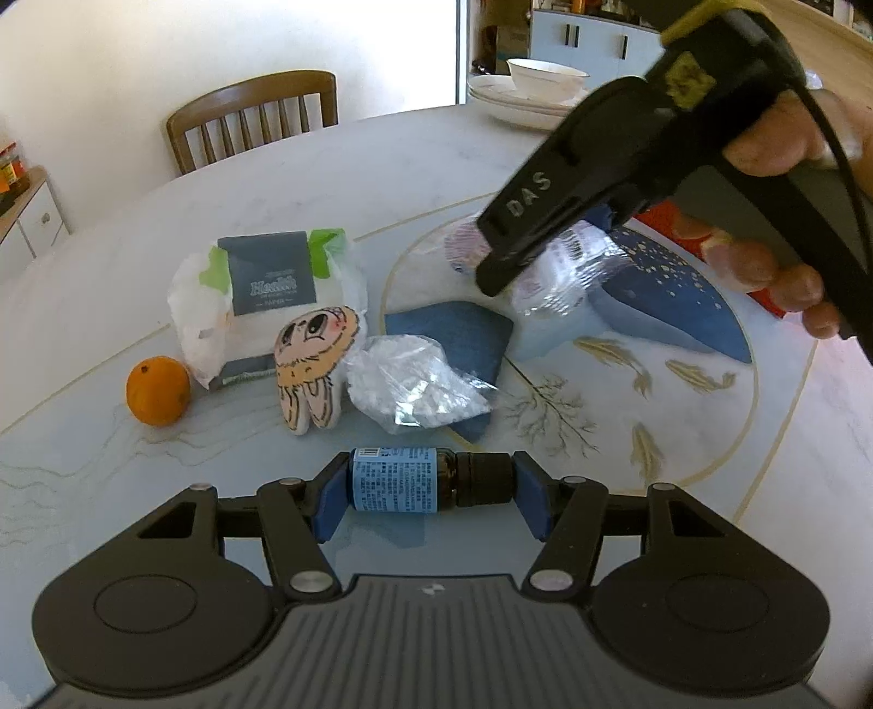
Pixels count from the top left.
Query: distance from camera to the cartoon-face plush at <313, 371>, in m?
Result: 0.165 m.
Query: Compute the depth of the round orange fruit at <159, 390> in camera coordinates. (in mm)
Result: 164 mm.
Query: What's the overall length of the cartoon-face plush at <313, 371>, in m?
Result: 0.058 m.
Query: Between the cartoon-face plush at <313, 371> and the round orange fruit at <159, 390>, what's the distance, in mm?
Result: 82 mm.
